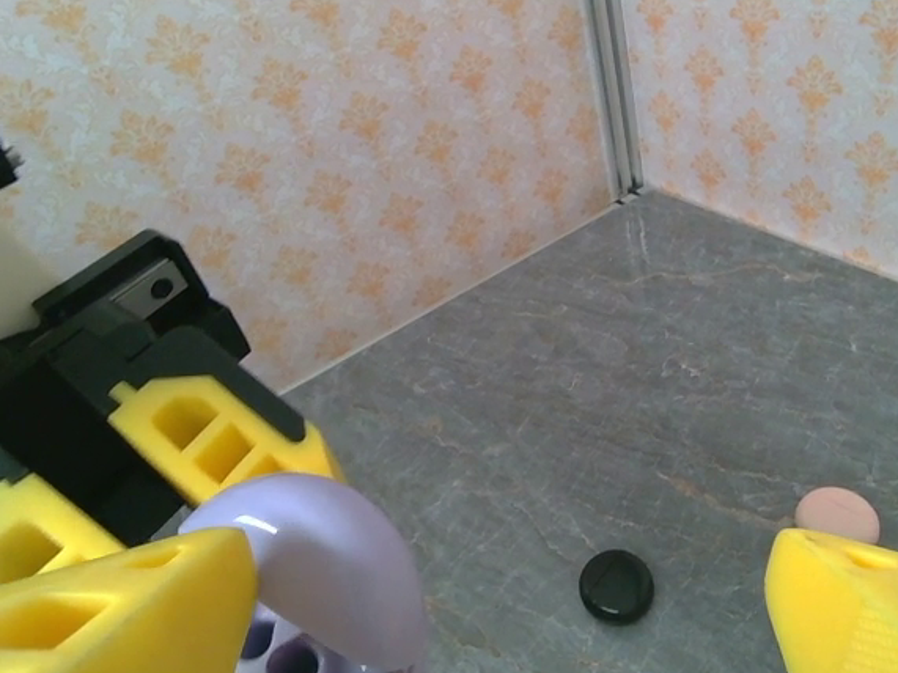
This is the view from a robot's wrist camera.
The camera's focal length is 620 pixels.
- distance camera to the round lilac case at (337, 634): 9.6 cm
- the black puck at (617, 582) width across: 4.8 cm
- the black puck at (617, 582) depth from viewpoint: 40.2 cm
